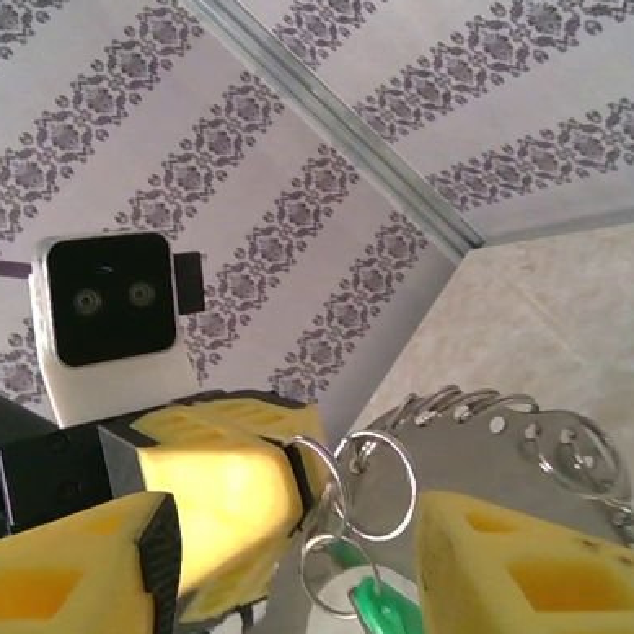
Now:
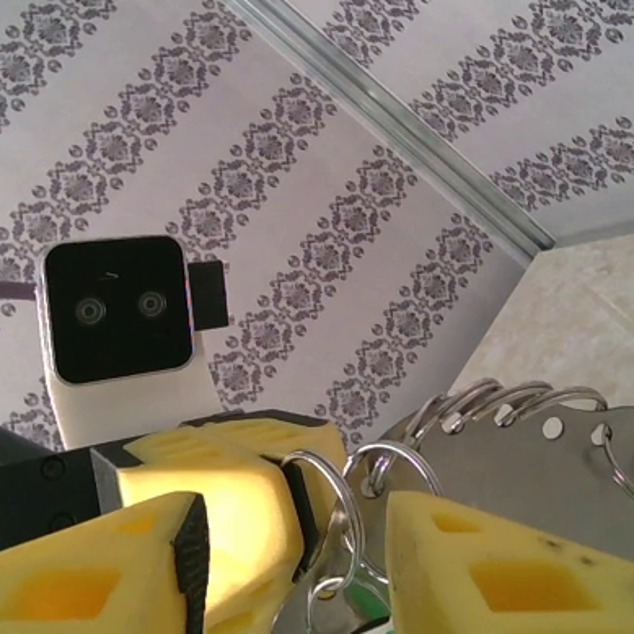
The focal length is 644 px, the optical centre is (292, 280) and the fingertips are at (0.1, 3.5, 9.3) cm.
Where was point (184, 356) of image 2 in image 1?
[168, 340]
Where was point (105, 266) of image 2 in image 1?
[100, 260]
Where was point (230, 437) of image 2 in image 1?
[224, 418]
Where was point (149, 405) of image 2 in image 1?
[135, 384]
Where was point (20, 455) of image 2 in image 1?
[19, 424]
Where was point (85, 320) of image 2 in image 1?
[82, 309]
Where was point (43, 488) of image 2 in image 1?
[49, 459]
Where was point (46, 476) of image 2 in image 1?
[52, 449]
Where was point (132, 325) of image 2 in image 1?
[123, 313]
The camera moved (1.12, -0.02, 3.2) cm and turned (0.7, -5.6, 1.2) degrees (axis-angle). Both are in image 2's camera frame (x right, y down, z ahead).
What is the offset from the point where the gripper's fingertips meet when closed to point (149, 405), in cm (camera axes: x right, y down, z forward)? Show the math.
Same point in image 1: (135, 384)
Lens distortion: small
Without the rotation = (135, 384) rotated by (-0.7, 5.6, -1.2) degrees = (202, 393)
Disparity in x = 202 - 149 = 53 px
Pixels from centre = 202 - 292 = -90 px
Depth = (focal length × move right - pixels from centre × move ahead) / disparity = (644 × 1.12 - (-90) × 3.2) / 53 = (721.28 - (-288)) / 53 = 1009.28 / 53 = 19.0 cm
Right of the camera = (x - centre x) × depth / focal length = (149 - 292) × 19.0 / 644 = -4.2 cm
Down from the camera = (y - centre y) × depth / focal length = (405 - 280) × 19.0 / 644 = 3.7 cm
From the fingertips = (right, down, depth) - fingertips = (-4.2, 3.7, 19.0) - (0.1, 3.5, 9.3) = (-4.3, 0.2, 9.7) cm
Would the fingertips close on that exact spot? no
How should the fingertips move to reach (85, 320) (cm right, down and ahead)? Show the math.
Same point in image 1: (82, 309)
Lens distortion: small
Without the rotation = (82, 309) rotated by (-0.7, 5.6, -1.2) degrees = (150, 320)
Disparity in x = 150 - 85 = 65 px
Pixels from centre = 150 - 292 = -142 px
Depth = (focal length × move right - pixels from centre × move ahead) / disparity = (644 × 1.12 - (-142) × 3.2) / 65 = (721.28 - (-454.4)) / 65 = 1175.68 / 65 = 18.1 cm
Right of the camera = (x - centre x) × depth / focal length = (85 - 292) × 18.1 / 644 = -5.8 cm
Down from the camera = (y - centre y) × depth / focal length = (320 - 280) × 18.1 / 644 = 1.1 cm
From the fingertips = (right, down, depth) - fingertips = (-5.8, 1.1, 18.1) - (0.1, 3.5, 9.3) = (-5.9, -2.4, 8.8) cm
Would the fingertips close on that exact spot? no
